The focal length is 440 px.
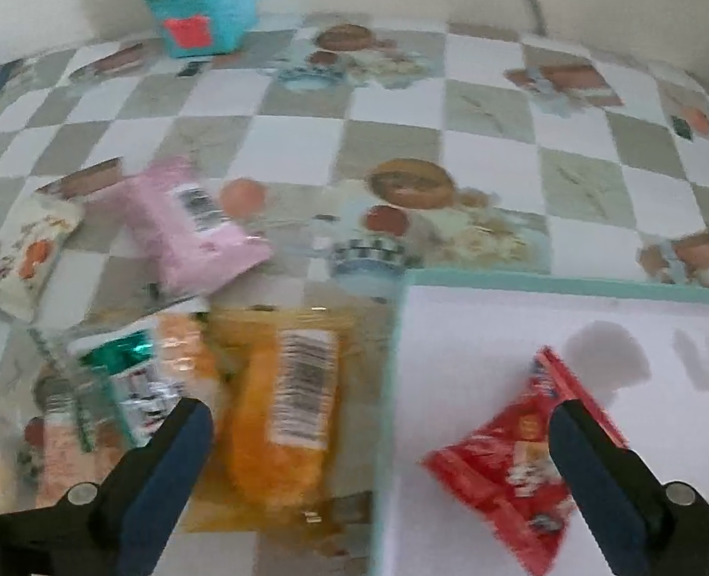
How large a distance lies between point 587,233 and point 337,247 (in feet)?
0.49

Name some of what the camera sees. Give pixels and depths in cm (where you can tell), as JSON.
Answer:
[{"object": "shallow white-floored tray", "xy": [394, 437]}, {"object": "barcode", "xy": [285, 420], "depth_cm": 15.5}, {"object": "pink packet", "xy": [186, 230], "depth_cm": 20.4}, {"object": "green-and-white packet", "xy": [126, 385], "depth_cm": 14.4}]

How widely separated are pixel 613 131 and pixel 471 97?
0.376 ft

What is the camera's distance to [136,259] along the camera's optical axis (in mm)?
241

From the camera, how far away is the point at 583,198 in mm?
246

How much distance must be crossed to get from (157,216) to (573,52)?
35.9 cm

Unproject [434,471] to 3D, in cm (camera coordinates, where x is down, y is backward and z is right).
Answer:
(7.0, -15.3, 3.0)

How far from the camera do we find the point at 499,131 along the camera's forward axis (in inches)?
10.79

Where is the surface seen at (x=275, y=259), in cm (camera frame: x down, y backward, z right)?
(-1.5, -23.5, -4.3)

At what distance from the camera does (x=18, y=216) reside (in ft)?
0.80

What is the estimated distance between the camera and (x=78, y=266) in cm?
24.1

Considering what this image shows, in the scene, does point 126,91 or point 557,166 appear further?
point 126,91

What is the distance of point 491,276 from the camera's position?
0.636ft

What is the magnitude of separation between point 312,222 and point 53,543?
21.1 centimetres

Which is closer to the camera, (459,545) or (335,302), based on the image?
(459,545)

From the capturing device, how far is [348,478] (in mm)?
184

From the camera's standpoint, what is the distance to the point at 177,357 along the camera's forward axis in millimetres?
163
